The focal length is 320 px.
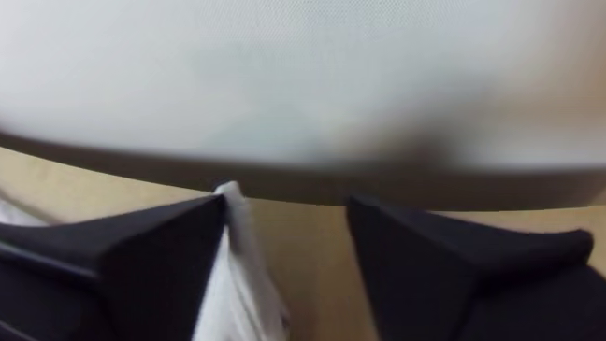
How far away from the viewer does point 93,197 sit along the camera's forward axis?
215 mm

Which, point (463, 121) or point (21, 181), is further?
point (21, 181)

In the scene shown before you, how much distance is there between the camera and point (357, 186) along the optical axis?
0.261 m

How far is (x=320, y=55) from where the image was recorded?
0.142 metres

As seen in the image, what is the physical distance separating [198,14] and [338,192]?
7.37 inches

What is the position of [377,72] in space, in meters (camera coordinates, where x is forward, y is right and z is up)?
(0.147, 0.036, 0.047)

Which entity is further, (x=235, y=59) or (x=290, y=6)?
(x=235, y=59)

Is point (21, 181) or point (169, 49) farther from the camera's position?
point (21, 181)

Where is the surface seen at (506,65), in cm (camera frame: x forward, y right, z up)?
(13.0, 10.2, 4.8)

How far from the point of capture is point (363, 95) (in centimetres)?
16.4

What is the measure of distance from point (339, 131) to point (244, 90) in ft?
0.209

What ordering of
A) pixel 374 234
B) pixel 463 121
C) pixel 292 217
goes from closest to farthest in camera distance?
pixel 374 234, pixel 463 121, pixel 292 217

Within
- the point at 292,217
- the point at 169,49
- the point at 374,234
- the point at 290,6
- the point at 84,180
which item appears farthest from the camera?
the point at 84,180

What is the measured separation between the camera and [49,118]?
224mm

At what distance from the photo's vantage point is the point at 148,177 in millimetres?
291

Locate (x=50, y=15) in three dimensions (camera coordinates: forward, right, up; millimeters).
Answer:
(127, -147, 84)

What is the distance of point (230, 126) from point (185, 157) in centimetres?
6.9

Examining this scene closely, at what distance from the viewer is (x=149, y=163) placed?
0.268 meters

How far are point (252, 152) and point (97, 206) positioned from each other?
130mm

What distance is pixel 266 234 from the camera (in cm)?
19.6

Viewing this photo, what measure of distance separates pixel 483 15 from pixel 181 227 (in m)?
0.137

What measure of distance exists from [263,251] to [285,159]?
7.3 cm

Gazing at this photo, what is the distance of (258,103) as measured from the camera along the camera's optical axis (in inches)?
7.02
